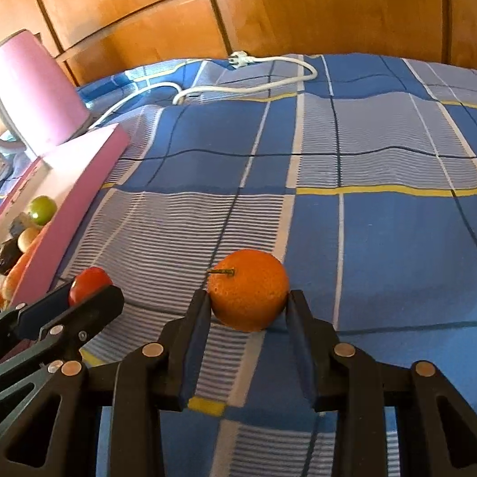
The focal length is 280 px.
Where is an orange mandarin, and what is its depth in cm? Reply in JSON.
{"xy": [249, 292], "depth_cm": 11.2}
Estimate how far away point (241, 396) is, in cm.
11.5
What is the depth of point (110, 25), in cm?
39.1
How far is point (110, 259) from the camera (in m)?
0.194
